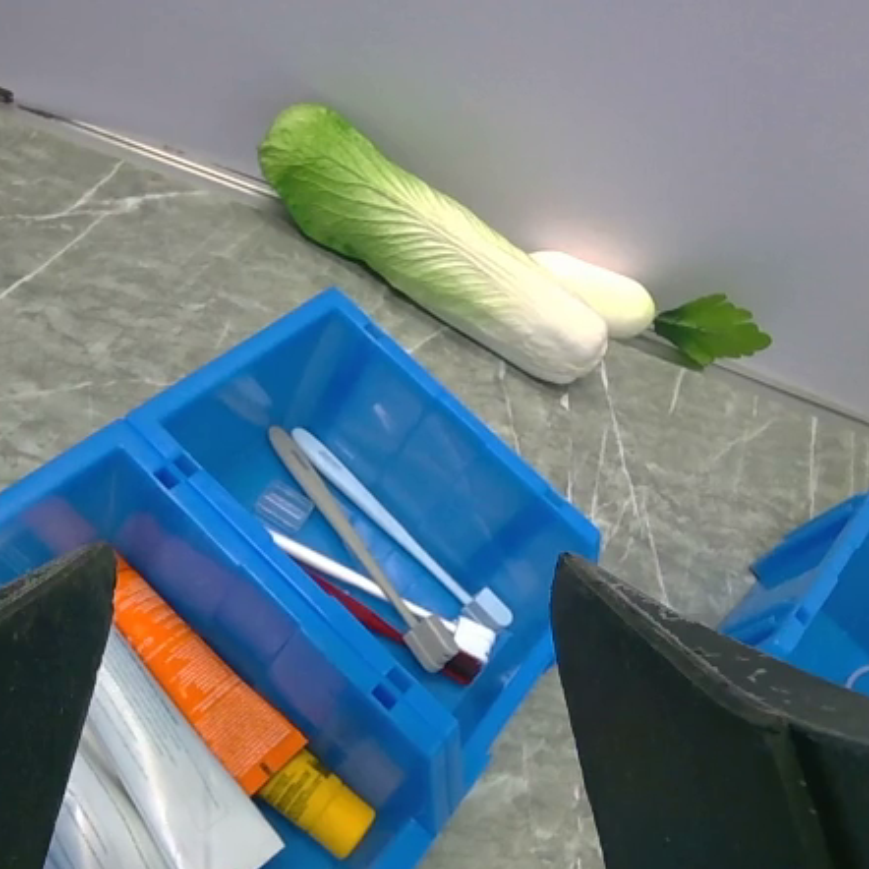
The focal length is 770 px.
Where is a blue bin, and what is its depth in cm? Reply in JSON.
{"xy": [164, 486], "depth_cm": 34.4}
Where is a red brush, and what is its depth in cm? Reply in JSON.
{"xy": [463, 669], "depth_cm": 45.4}
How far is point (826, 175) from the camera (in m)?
0.57
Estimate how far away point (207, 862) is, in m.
0.33
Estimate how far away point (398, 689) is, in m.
0.33
